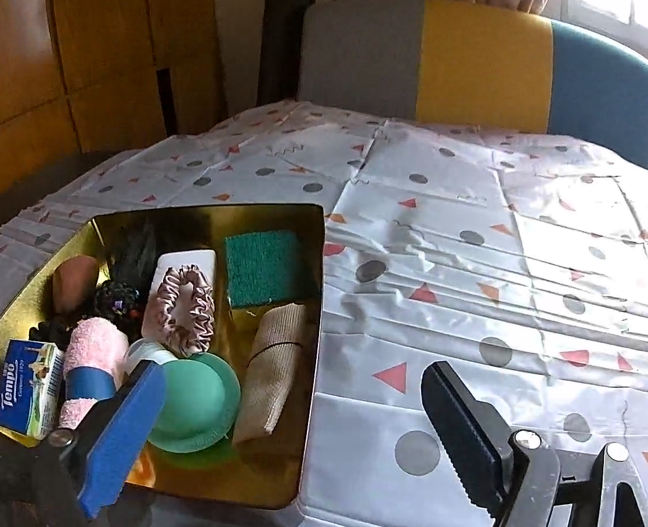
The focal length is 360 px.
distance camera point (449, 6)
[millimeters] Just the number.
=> 761
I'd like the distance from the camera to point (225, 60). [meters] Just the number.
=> 1.342
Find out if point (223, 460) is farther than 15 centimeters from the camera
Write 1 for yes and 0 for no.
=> 1
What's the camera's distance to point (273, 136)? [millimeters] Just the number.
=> 646
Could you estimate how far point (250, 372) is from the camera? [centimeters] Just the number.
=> 22.3
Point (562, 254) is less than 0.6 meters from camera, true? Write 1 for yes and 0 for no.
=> 1
